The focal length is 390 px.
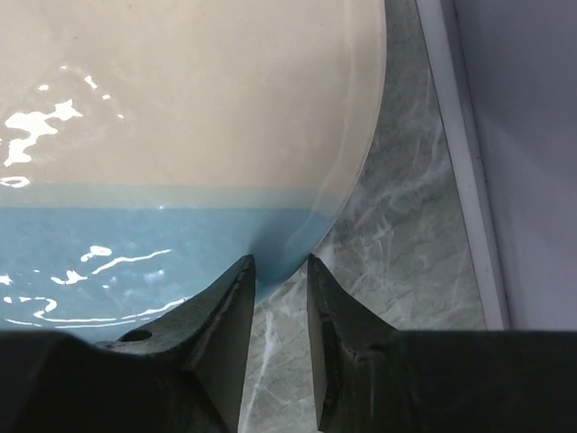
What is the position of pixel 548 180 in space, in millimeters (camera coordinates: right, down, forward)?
(98, -13, 144)

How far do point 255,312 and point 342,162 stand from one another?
75 millimetres

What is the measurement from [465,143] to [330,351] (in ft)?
0.396

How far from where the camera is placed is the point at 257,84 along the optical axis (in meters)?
0.125

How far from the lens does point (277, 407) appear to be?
0.633ft

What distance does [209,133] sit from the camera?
131 millimetres

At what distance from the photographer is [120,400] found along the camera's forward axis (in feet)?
0.151

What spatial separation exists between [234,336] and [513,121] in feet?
0.420

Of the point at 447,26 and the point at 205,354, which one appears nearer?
the point at 205,354

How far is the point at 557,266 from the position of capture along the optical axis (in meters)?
0.158

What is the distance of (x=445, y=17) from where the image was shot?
0.443ft

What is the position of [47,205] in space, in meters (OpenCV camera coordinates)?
(-0.084, -0.004, 0.136)

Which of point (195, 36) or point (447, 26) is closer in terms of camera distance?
point (195, 36)

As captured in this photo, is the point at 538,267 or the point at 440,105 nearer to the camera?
the point at 440,105

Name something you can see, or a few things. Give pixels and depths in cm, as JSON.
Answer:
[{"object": "side wall", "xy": [542, 130], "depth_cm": 13.6}, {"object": "cream-and-blue plate", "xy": [169, 130], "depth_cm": 12.9}]

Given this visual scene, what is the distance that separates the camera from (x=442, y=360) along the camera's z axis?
0.032 m

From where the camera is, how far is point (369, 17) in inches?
4.72

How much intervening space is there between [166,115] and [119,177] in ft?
0.090
